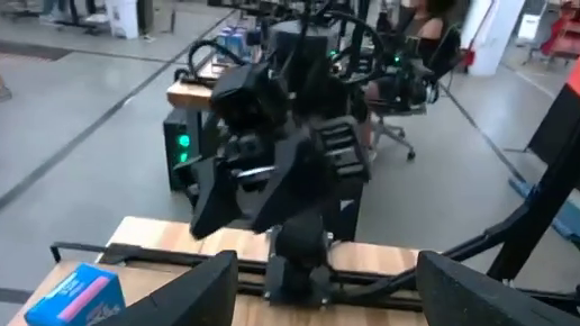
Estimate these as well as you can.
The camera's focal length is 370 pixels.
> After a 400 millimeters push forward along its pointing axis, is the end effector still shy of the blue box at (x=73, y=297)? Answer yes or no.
no
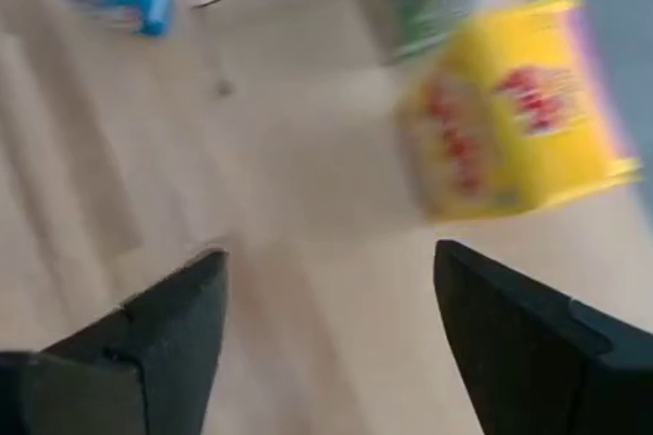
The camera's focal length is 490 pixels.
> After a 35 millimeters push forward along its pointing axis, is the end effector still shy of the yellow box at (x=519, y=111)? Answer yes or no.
yes
